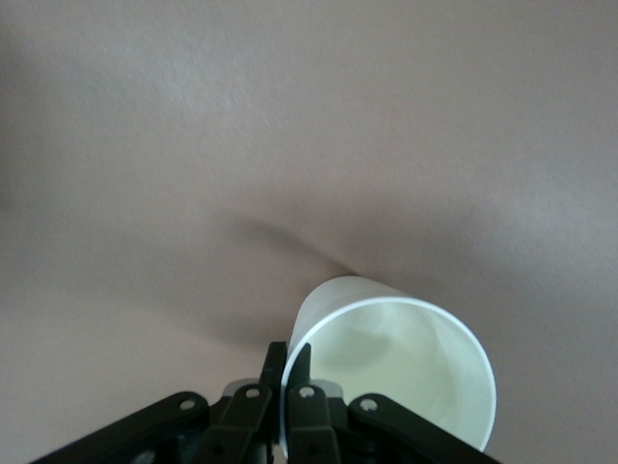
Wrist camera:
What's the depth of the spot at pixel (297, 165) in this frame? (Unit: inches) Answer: 8.1 inches
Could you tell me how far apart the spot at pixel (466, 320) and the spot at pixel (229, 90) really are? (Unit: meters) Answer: 0.188 meters
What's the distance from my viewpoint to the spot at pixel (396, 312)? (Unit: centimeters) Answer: 20.9 centimeters
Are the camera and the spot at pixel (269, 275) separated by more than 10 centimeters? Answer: Yes
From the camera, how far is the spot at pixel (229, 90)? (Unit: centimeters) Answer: 19.7 centimeters
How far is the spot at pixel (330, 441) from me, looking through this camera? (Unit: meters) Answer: 0.090 meters
